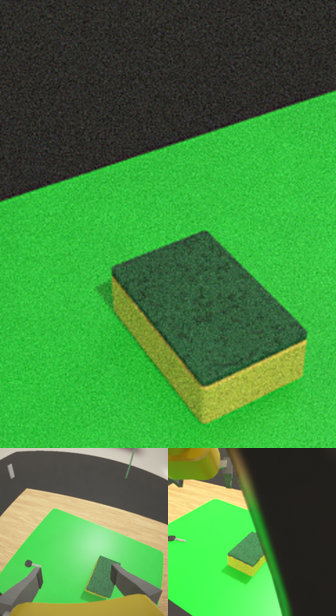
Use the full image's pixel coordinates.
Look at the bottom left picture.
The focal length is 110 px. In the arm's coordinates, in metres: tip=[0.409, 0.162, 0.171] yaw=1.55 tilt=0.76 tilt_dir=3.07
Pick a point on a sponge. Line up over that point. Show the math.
Sponge: at (101, 578)
Spot straight below the gripper: (71, 591)
Offset right in the image ≈ 0.084 m
Offset up in the image ≈ 0.026 m
Image right, in the arm's axes = (cos(yaw), sin(yaw)) = (cos(1.55), sin(1.55)) = (0.021, 1.000)
Image up, in the arm's axes = (-sin(yaw), cos(yaw)) = (-1.000, 0.021)
Move = offset right × image right + offset up × image up = 0.084 × (0.021, 1.000) + 0.026 × (-1.000, 0.021) = (-0.024, 0.085) m
New position = tip + move = (0.409, 0.162) + (-0.024, 0.085) = (0.385, 0.247) m
Distance to move = √((-0.024)² + 0.085²) = 0.088 m
Already lined up (within 0.02 m)? 0.088 ≥ 0.02, so no
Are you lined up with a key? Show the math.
Key: at (31, 563)
Spot straight below the gripper: (71, 591)
Offset right in the image ≈ -0.128 m
Offset up in the image ≈ 0.084 m
Image right, in the arm's axes = (cos(yaw), sin(yaw)) = (cos(1.55), sin(1.55)) = (0.021, 1.000)
Image up, in the arm's axes = (-sin(yaw), cos(yaw)) = (-1.000, 0.021)
Move = offset right × image right + offset up × image up = -0.128 × (0.021, 1.000) + 0.084 × (-1.000, 0.021) = (-0.087, -0.126) m
New position = tip + move = (0.409, 0.162) + (-0.087, -0.126) = (0.322, 0.036) m
Distance to move = √((-0.087)² + (-0.126)²) = 0.153 m
Lined up (within 0.02 m)? 0.153 ≥ 0.02, so no
